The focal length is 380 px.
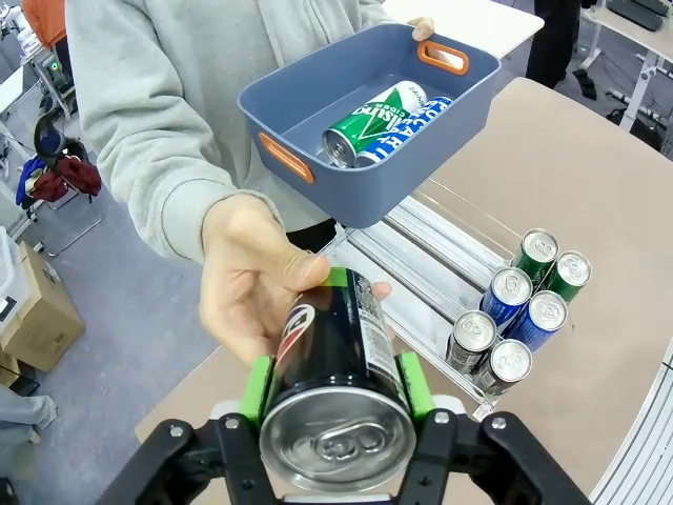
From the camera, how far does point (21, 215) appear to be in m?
2.232

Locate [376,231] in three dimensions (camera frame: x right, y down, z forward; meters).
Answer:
(0.068, -0.041, 0.653)

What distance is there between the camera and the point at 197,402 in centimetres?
54.9

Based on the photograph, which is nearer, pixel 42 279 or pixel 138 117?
pixel 138 117

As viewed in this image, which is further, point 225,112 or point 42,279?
point 42,279

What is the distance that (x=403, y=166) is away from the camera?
346 mm

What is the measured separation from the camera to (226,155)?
496 mm

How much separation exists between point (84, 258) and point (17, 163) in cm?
144.7

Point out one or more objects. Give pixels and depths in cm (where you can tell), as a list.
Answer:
- can apparently lettered Pocari [415,115]
- dark can [337,337]: 12.6 cm
- green can [368,125]: 38.2 cm

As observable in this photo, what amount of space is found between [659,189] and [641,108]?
7.105ft

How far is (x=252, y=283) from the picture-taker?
0.762 feet

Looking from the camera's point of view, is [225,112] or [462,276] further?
[462,276]

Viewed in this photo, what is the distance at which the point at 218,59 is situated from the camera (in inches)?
15.99

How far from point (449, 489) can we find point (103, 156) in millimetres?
601

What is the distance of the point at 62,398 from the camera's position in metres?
1.475

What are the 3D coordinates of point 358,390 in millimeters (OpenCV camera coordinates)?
(6, 37, 100)

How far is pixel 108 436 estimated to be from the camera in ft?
4.472

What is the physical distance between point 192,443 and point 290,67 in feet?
1.344
